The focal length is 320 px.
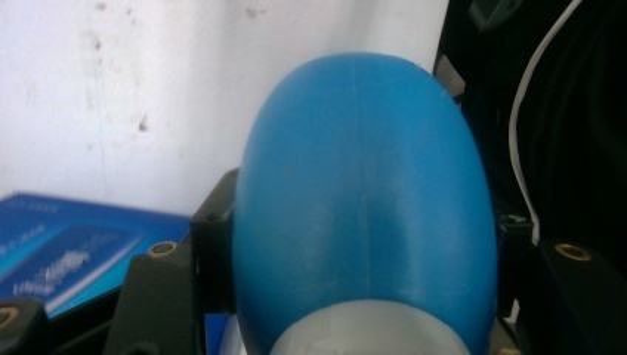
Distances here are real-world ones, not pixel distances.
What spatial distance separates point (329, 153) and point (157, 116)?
27.5 cm

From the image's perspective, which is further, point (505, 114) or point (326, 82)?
point (505, 114)

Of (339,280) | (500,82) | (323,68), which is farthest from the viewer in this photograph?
(500,82)

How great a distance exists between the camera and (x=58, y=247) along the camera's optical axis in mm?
245

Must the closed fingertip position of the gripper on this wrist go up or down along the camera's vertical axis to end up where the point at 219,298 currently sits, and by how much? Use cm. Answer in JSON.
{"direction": "down", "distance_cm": 2.3}

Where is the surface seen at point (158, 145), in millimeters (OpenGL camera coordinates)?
(-146, 30, -305)

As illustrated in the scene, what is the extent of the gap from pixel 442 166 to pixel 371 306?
33mm

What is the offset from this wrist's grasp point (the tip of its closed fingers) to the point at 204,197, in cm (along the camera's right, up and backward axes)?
(-11.8, -1.4, -20.9)

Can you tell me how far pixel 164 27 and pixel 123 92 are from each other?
0.071 meters

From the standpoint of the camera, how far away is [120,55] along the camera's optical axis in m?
0.278

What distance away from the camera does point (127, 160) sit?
0.310 m

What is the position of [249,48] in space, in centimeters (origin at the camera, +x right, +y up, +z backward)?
(-5.4, 11.1, -27.6)

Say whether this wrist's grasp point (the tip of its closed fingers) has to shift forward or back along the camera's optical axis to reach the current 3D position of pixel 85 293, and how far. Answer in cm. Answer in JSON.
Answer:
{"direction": "forward", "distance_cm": 9.2}

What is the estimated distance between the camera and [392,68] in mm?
81

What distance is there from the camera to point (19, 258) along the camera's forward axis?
229mm

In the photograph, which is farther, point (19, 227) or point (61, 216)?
point (61, 216)

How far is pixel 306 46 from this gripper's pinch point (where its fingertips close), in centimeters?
20.2

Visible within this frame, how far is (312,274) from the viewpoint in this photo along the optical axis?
0.062m

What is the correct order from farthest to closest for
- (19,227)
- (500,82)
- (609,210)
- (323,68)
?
(500,82) → (609,210) → (19,227) → (323,68)

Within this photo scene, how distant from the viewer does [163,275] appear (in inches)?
2.47

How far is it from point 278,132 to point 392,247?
3.6 centimetres

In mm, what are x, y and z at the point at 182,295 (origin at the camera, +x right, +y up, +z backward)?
(-24, -22, -58)

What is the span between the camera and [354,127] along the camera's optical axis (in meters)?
0.070

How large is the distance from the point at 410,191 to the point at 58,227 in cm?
31.7

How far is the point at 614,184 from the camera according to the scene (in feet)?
1.097

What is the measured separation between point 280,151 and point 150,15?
0.880ft
